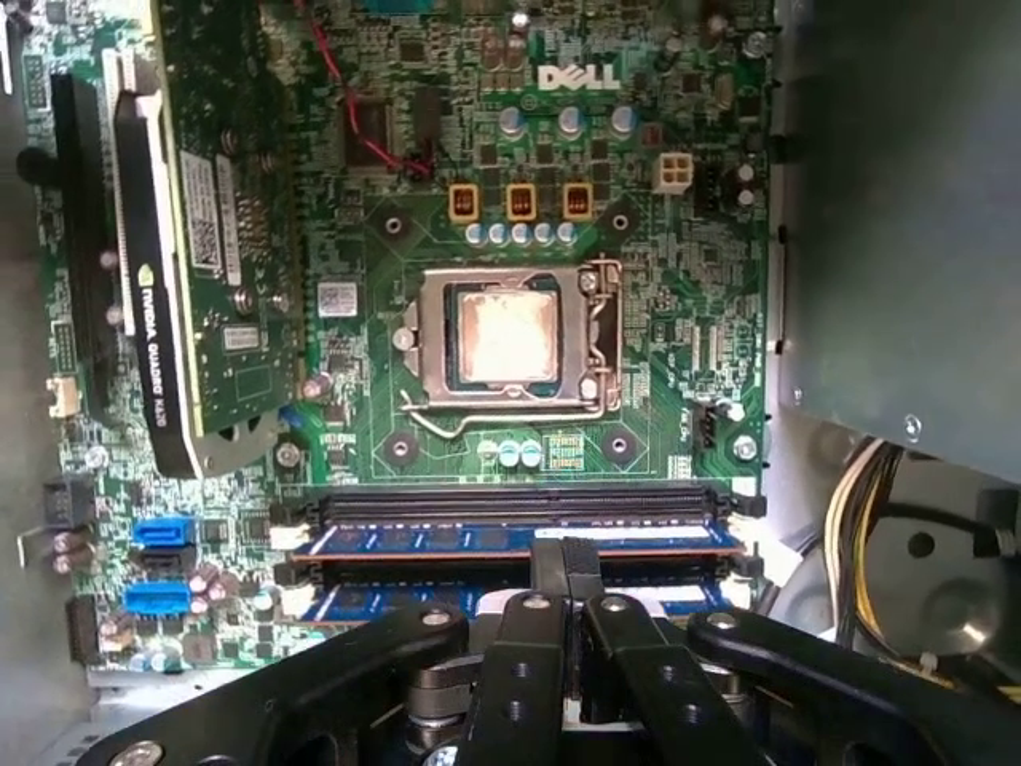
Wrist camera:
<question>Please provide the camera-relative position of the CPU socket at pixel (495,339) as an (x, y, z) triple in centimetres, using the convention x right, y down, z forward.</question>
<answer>(-0.5, -1.7, 20.8)</answer>
